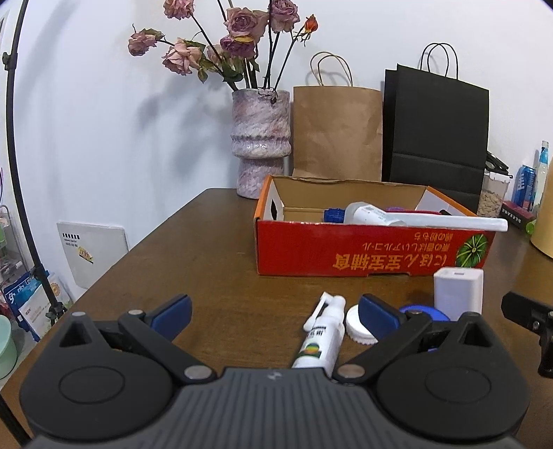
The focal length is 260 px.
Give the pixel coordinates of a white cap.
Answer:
(356, 325)

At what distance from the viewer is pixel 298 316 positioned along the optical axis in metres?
0.24

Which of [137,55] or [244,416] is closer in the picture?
[244,416]

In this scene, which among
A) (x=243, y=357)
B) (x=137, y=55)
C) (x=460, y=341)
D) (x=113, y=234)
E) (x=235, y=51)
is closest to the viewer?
(x=460, y=341)

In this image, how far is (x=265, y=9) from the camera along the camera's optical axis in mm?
497

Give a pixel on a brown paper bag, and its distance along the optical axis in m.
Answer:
(337,133), 0.544 m

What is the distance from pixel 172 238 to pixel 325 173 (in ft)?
1.18

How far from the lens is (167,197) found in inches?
28.85

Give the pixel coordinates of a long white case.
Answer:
[452,222]

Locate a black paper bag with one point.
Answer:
(435, 124)

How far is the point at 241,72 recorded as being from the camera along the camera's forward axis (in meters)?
0.47

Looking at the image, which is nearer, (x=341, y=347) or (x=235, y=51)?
(x=341, y=347)

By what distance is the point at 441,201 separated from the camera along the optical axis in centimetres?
41.4

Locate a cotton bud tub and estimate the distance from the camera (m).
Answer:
(372, 214), 0.313 m

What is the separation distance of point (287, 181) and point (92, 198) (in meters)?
0.74

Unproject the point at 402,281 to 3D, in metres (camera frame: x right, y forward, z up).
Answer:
(0.153, 0.287, -0.069)

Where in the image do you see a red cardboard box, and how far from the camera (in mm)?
[375, 248], 281 mm

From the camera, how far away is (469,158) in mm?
465

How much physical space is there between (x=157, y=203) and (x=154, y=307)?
0.58 m

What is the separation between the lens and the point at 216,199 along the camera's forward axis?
0.58m

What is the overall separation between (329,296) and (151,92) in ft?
2.33

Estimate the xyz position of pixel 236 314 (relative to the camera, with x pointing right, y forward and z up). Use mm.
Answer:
(-38, 240, -87)

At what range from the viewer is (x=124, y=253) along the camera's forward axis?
82.4 cm
